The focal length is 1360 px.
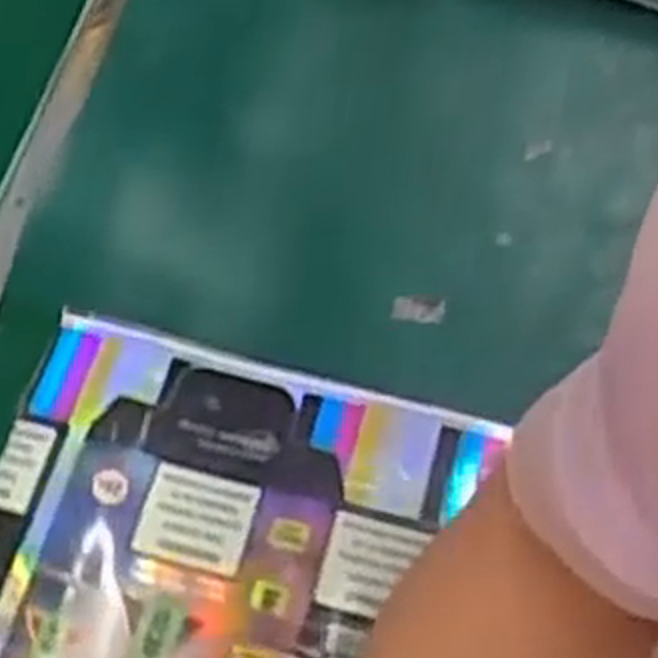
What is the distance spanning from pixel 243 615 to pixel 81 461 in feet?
0.27

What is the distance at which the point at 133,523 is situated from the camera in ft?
1.61

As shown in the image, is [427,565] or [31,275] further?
[31,275]

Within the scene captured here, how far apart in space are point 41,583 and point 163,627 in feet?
0.15

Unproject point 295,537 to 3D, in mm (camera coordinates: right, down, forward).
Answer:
(-12, 74, 488)

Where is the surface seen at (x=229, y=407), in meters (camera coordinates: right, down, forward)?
(-0.038, 0.029, 0.513)

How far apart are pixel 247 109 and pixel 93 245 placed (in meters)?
0.09

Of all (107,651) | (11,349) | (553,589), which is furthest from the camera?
(11,349)

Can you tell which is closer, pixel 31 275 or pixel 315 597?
pixel 315 597

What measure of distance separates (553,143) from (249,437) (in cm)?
18.1

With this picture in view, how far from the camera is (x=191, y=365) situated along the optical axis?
519mm

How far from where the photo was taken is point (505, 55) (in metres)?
0.58

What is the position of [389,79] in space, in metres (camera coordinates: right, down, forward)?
(0.026, -0.108, 0.587)

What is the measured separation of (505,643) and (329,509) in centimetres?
9.3

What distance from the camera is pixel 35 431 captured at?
0.50 m

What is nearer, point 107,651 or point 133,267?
point 107,651

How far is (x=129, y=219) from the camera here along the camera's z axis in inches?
21.93

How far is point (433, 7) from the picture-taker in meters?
0.60

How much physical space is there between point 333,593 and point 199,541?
0.169 feet

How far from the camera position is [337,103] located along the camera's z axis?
0.58 meters

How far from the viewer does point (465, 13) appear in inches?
23.46

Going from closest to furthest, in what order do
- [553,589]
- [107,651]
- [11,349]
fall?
[553,589] < [107,651] < [11,349]

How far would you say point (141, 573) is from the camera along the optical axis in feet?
1.58
